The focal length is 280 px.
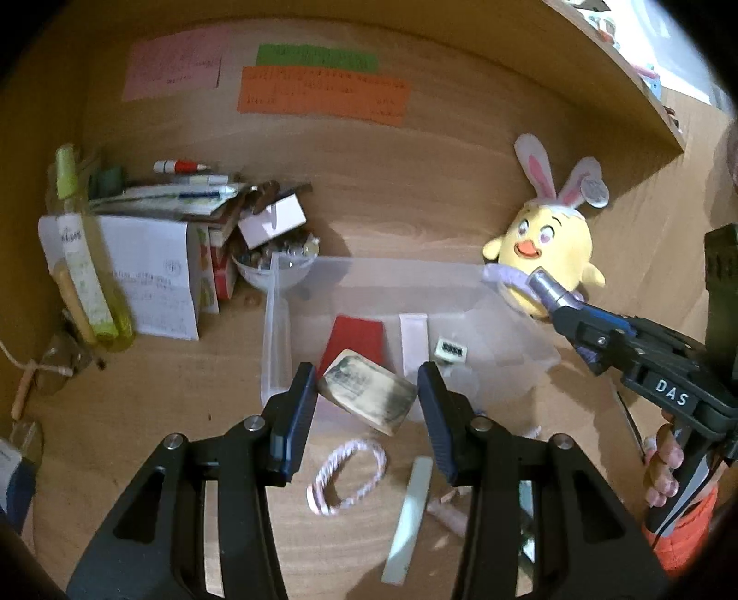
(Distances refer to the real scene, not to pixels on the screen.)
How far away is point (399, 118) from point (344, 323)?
10.38 inches

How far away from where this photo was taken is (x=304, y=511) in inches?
6.16

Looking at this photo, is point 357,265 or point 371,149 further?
point 371,149

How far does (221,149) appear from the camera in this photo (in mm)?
282

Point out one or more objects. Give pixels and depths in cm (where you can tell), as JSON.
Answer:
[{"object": "wooden desk", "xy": [139, 393], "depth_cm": 19.0}, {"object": "clear plastic bin", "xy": [277, 333]}]

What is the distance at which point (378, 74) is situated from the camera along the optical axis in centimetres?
26.5

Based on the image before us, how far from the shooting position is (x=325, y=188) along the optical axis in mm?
348

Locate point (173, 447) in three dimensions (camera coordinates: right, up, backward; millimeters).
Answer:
(-55, -42, -58)

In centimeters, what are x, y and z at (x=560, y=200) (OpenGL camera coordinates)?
(29.2, 15.0, -34.1)

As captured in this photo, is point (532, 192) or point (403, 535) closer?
point (403, 535)

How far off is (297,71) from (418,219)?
10.57 inches

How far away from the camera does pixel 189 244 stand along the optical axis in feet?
0.675

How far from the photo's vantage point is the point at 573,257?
310 millimetres

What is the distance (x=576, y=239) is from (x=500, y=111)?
0.211m

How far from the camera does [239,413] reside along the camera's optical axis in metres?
0.209

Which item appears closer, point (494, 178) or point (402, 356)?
point (402, 356)

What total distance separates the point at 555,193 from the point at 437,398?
42.1 centimetres

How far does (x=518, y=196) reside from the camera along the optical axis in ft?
1.332
